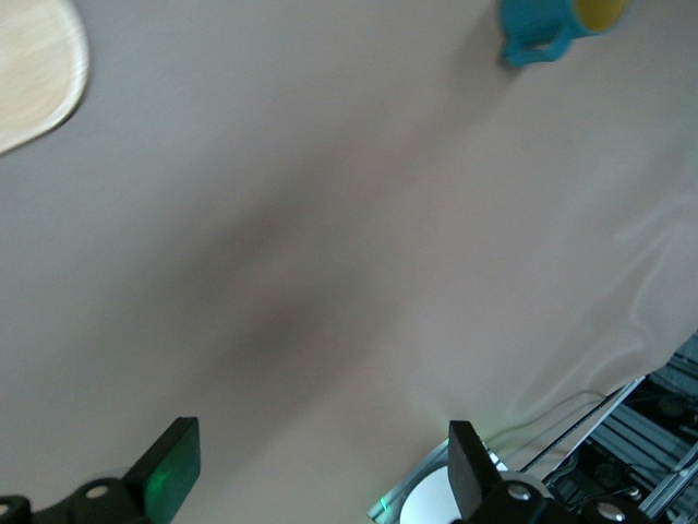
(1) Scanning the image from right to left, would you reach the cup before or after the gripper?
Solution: before
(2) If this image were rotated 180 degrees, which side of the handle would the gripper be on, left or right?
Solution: right
